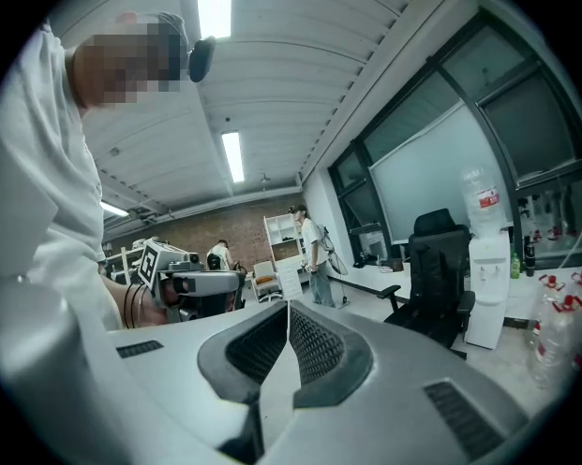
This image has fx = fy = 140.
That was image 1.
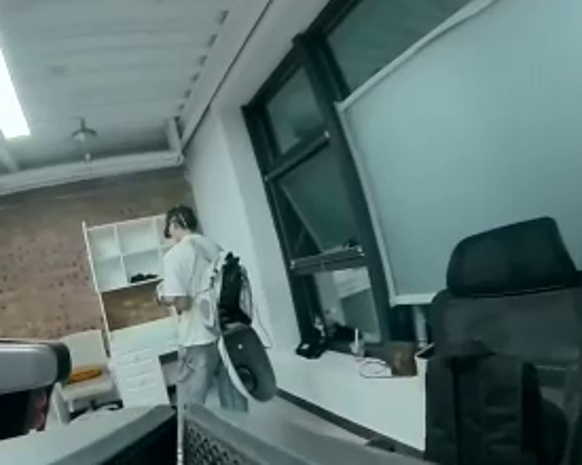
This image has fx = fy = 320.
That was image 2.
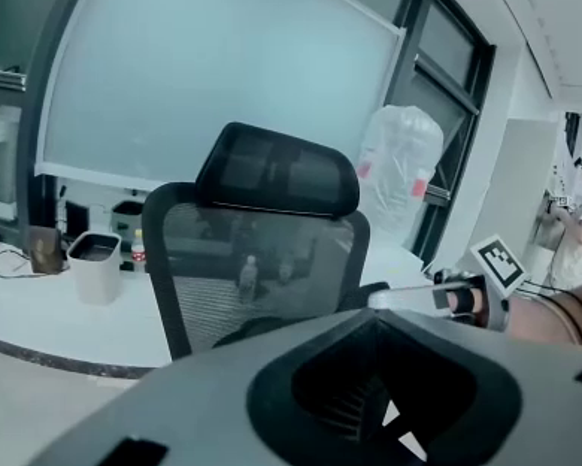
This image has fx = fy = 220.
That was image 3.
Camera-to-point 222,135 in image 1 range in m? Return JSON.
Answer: {"value_m": 1.31}
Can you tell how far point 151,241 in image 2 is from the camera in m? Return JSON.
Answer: {"value_m": 2.98}
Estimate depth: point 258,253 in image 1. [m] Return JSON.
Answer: {"value_m": 3.47}
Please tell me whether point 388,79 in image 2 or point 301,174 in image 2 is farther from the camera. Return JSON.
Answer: {"value": "point 301,174 in image 2"}
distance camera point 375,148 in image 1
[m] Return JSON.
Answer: {"value_m": 1.86}
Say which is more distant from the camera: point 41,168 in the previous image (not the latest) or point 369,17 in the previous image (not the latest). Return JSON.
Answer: {"value": "point 41,168 in the previous image (not the latest)"}
